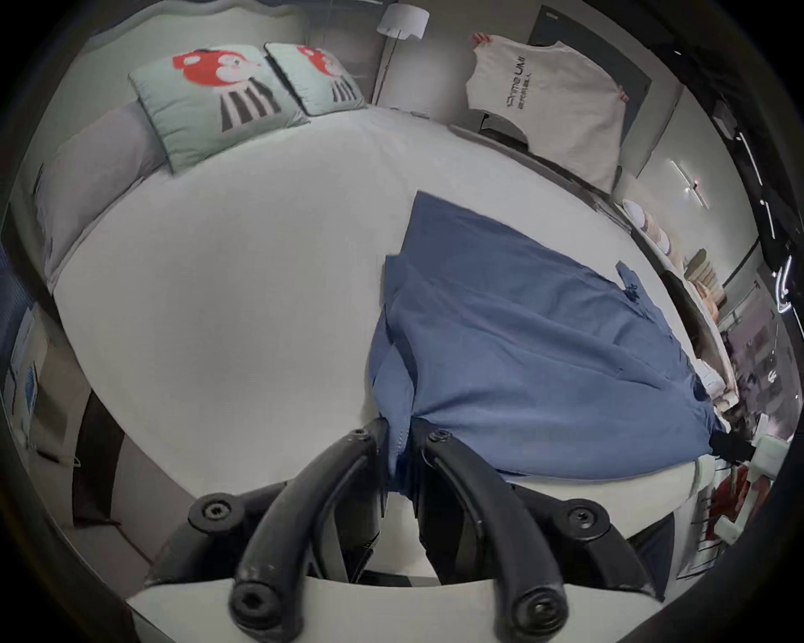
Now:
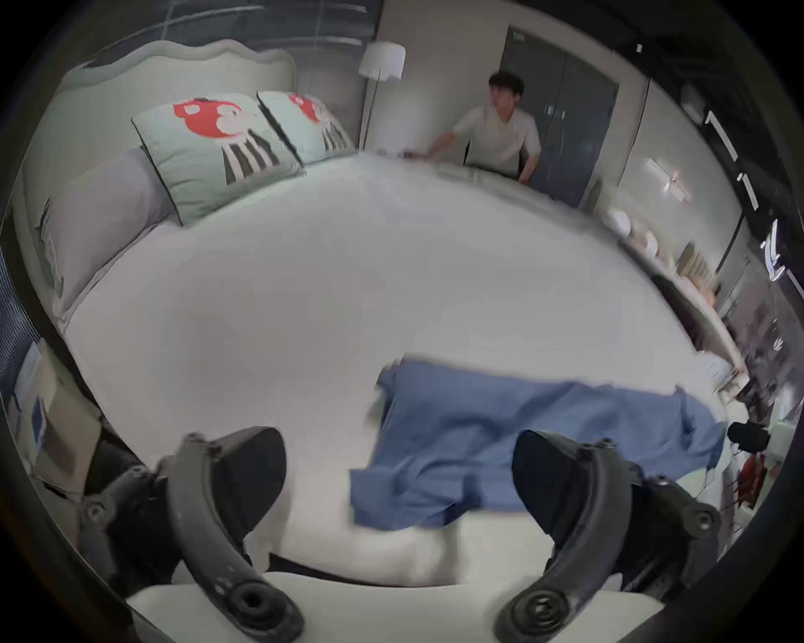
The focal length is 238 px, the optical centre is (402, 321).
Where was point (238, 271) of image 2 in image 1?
[221, 215]
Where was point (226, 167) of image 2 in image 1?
[223, 114]
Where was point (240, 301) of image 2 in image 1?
[218, 246]
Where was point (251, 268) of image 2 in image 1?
[235, 211]
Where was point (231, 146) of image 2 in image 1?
[230, 93]
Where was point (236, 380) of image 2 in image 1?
[202, 330]
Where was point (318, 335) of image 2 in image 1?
[296, 282]
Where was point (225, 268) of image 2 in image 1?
[209, 213]
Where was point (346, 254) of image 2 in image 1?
[340, 199]
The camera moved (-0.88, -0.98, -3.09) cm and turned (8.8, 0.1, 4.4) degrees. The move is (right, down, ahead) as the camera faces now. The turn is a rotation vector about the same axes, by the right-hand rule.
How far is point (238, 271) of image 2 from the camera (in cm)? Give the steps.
Match in image 1: (221, 215)
Lens distortion: too large to triangulate
Depth ≈ 25.0 cm
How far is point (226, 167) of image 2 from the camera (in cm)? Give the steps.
Match in image 1: (223, 114)
Lens distortion: too large to triangulate
Depth ≈ 35.3 cm
